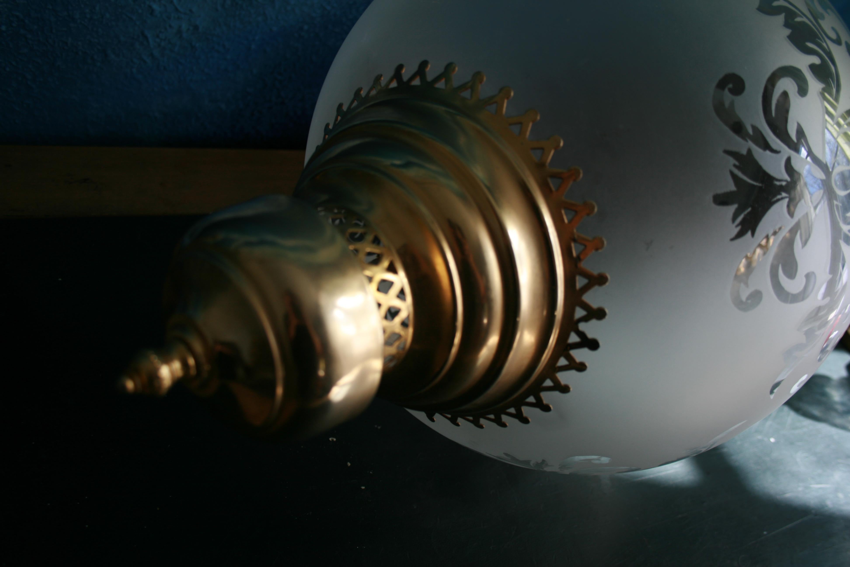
Estimate how far from the lens the brass lamp cap is.
Approx. 9.5 in.
What is the distance between the brass lamp cap at [267, 323] and the decorative brass trim at [554, 207], measured point to point?
Approx. 4.3 in.
distance from camera to the decorative brass trim at [554, 207]?
Approx. 11.5 in.
For the spot at pixel [379, 217] and the brass finial at [158, 370], how much farther from the camera is the first?
Approx. 2.0 in.
what depth is the spot at pixel [352, 354] at
Approx. 9.9 in.
From this vantage point, how far off is the spot at pixel [730, 63]?
Approx. 11.7 in.
Given 5.3 in, is the spot at pixel [624, 177] nearer the camera than that?
No.
